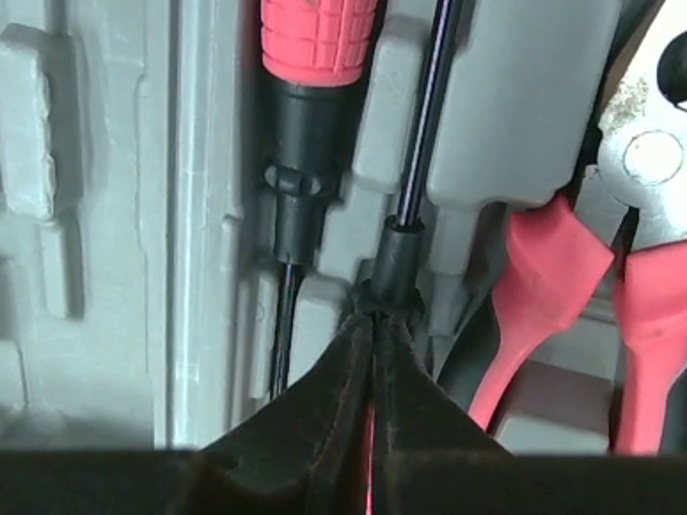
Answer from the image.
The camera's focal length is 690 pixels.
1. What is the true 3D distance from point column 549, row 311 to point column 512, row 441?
around 3.8 cm
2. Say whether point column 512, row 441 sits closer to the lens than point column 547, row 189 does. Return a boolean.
false
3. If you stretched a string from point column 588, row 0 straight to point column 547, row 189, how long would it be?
around 3.5 cm
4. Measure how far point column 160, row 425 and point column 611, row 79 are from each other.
around 13.6 cm
